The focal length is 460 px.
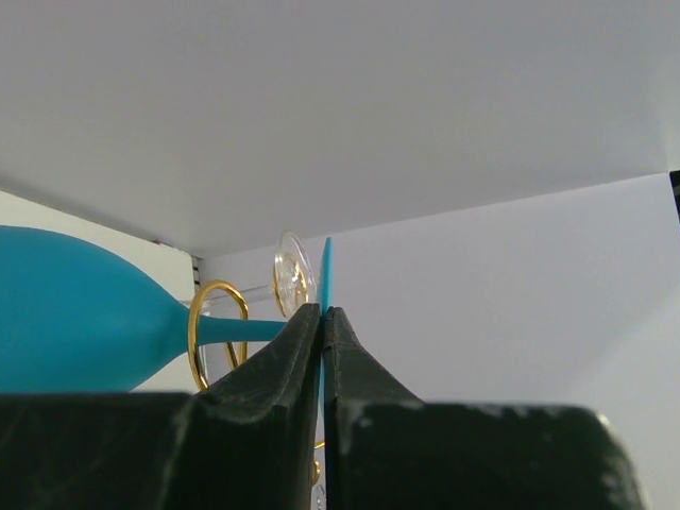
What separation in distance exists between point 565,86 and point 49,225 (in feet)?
2.000

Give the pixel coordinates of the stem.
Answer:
(242, 329)

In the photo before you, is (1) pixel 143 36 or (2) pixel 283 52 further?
(2) pixel 283 52

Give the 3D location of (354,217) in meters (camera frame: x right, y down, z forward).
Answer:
(0.027, -0.070, 0.857)

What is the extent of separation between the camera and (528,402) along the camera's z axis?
2.835 feet

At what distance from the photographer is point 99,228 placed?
645 millimetres

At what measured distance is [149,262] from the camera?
2.477 ft

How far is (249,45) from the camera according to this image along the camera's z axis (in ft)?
1.150

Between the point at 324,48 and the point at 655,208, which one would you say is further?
the point at 655,208

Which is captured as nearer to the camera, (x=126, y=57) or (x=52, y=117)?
(x=126, y=57)

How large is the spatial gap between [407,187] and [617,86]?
1.046 feet

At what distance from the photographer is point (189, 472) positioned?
0.032 m

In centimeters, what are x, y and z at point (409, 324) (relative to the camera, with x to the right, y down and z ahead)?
(13.7, 13.7, 90.5)

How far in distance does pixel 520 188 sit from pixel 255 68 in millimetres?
598

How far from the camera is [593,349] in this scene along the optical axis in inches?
33.90

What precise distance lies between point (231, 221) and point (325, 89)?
0.388 meters

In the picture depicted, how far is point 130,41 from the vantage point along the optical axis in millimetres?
327

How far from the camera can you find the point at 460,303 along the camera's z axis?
2.949 feet
